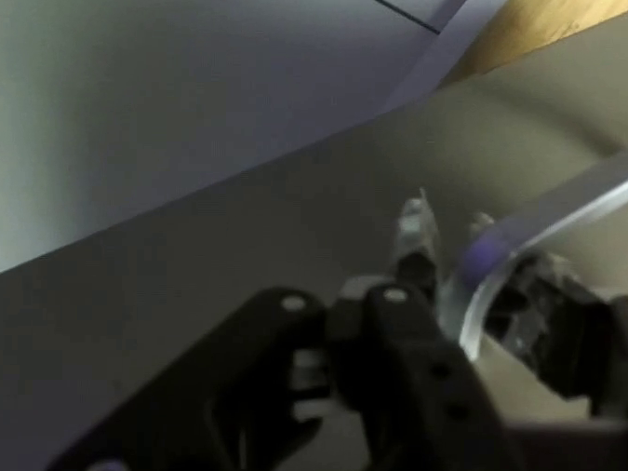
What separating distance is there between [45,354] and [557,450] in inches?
5.24

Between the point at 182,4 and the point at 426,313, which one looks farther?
the point at 182,4

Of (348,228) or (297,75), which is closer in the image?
(348,228)

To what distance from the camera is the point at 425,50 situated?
1.367 feet

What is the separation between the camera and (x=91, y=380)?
171mm

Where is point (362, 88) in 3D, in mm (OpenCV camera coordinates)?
(31, -95, 437)

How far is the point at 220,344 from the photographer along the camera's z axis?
11.1cm

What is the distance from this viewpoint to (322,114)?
1.481ft

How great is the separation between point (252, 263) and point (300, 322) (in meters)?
0.08

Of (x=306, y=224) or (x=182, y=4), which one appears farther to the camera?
(x=182, y=4)

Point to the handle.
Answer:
[605, 195]

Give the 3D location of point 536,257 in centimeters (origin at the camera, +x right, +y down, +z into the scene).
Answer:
(4.9, 0.5, 14.9)

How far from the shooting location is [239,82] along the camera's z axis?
1.673ft

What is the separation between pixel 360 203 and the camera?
21.0 cm

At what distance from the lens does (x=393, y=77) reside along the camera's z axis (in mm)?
426

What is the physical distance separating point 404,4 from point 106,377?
13.08 inches

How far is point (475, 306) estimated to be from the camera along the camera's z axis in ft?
0.48

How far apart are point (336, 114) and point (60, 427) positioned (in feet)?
1.04
